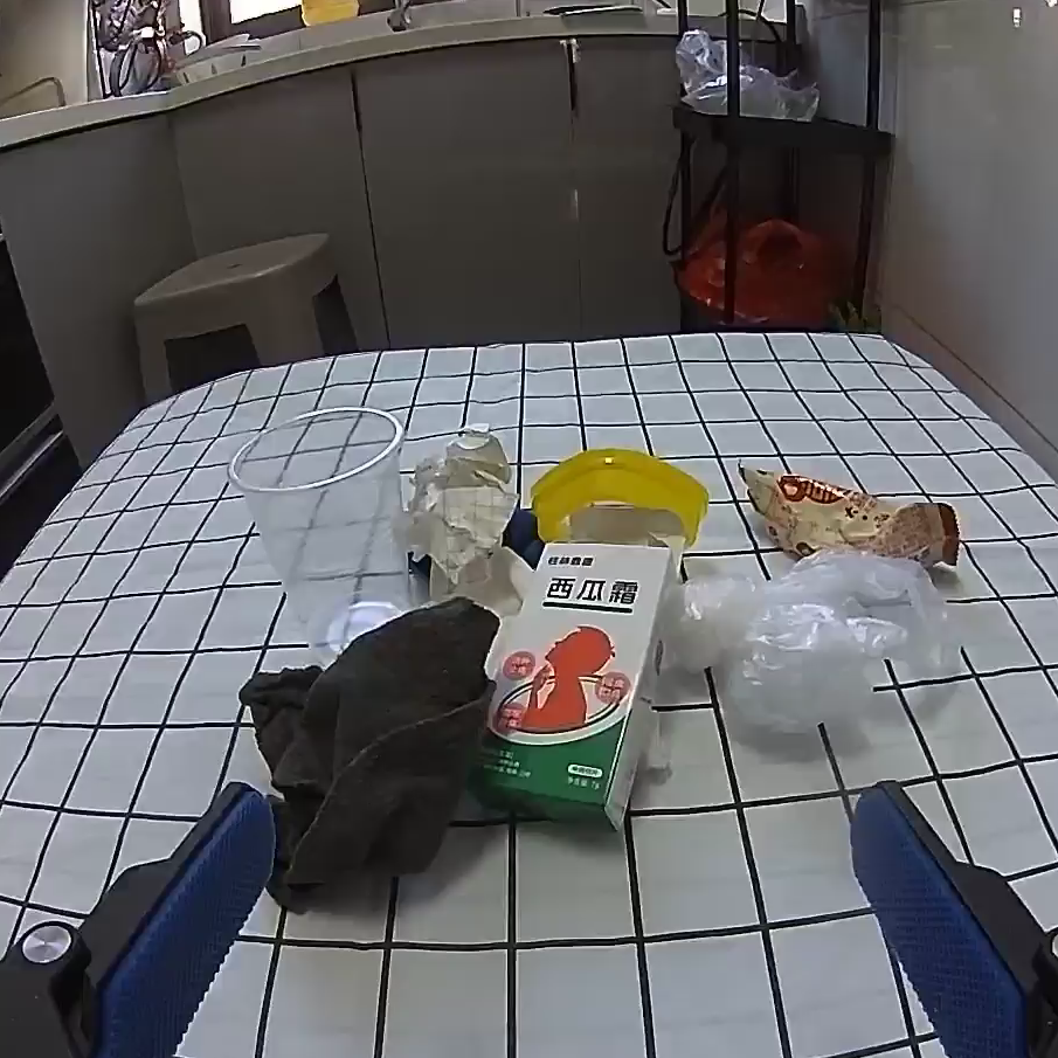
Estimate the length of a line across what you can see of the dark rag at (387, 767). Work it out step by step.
Real size ≈ 7.3 cm
Edges: (347, 646), (420, 868)
Size in pixels = √((420 - 347)² + (868 - 646)²) = 234 px
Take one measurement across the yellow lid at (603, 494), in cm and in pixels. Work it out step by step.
Real size ≈ 7.4 cm
Edges: (531, 494), (707, 496)
Size in pixels = √((707 - 531)² + (496 - 494)²) = 176 px
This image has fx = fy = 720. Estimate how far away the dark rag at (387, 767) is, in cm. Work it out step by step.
Depth = focal length × real size / size in pixels = 720 × 7.3 / 234 = 22.5 cm
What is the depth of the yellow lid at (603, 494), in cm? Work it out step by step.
Depth = focal length × real size / size in pixels = 720 × 7.4 / 176 = 30.3 cm
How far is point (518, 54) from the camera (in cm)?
89.1
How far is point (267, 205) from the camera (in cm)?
103.9
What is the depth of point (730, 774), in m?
0.25
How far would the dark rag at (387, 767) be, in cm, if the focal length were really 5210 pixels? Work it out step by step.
Depth = focal length × real size / size in pixels = 5210 × 7.3 / 234 = 162.5 cm
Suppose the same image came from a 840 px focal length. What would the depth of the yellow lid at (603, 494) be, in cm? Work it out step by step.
Depth = focal length × real size / size in pixels = 840 × 7.4 / 176 = 35.3 cm
